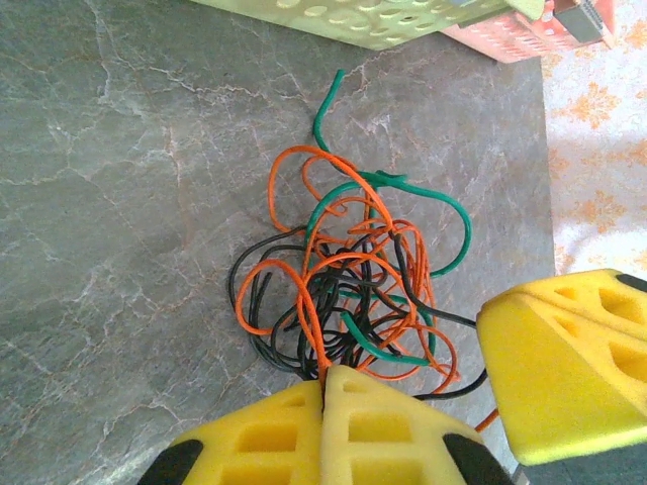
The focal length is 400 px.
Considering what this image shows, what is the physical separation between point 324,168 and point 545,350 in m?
0.128

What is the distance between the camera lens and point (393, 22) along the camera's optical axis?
0.569 feet

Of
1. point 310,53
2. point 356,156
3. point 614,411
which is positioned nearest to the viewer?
point 614,411

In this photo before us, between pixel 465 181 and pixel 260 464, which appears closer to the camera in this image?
pixel 260 464

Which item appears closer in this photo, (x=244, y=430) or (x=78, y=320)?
(x=244, y=430)

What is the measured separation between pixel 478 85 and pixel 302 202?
9.13 inches

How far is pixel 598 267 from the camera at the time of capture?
21.94 inches

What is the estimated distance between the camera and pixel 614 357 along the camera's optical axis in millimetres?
93

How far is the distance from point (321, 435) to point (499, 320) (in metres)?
0.060

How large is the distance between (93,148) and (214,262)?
5.5 cm

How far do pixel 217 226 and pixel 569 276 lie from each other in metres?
0.115

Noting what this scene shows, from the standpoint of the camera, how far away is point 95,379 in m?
0.119

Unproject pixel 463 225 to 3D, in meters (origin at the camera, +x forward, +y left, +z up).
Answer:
(0.304, -0.111, 0.013)

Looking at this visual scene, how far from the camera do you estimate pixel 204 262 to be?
0.479ft

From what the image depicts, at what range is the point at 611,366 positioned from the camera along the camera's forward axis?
0.085 metres

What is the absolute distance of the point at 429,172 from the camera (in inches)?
10.49

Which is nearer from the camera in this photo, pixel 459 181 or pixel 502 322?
pixel 502 322

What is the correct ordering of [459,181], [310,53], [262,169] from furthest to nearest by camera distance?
[459,181] > [310,53] > [262,169]

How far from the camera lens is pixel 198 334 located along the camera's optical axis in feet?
0.473

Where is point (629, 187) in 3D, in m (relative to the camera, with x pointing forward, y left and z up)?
(0.515, -0.407, 0.073)

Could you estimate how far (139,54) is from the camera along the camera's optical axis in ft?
0.423

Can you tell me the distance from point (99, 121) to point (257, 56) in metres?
0.072

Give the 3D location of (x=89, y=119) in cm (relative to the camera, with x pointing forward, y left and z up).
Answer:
(11.8, 6.9, 3.7)
